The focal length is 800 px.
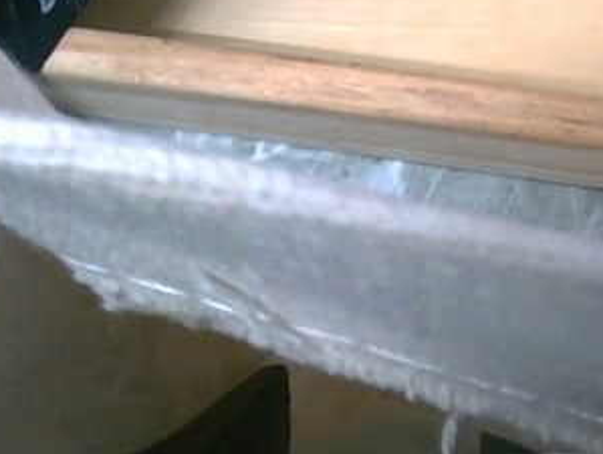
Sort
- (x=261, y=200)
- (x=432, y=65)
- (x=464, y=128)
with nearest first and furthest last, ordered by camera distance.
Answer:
(x=261, y=200), (x=464, y=128), (x=432, y=65)

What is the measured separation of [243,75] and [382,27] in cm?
6.9

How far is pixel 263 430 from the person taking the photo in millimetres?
125

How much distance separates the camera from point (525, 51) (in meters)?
0.29

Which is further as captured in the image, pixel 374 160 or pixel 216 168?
pixel 374 160

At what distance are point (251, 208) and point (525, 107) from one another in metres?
0.20

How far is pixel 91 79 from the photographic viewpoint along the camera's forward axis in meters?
0.28

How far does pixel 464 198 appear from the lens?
0.29m

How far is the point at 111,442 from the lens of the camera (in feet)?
0.34

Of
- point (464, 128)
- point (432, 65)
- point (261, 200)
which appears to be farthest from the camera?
point (432, 65)

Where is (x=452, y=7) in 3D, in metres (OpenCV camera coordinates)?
(0.057, -0.082, 0.299)

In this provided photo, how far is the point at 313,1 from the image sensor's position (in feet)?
1.03

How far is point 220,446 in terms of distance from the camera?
0.339 feet

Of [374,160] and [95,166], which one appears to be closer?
[95,166]

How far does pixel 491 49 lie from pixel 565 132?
0.221 feet

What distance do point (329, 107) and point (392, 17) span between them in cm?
6.7

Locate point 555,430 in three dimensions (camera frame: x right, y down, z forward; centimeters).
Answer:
(2.4, 2.0, 7.3)

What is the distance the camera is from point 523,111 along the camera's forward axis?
0.24m

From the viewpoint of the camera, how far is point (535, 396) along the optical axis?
7.1 cm

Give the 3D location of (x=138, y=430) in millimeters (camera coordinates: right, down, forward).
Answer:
(-22, 28, 110)

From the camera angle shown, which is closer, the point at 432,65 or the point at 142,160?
the point at 142,160

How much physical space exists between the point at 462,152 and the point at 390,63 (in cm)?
5.0

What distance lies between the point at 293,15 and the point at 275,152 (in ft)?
0.17
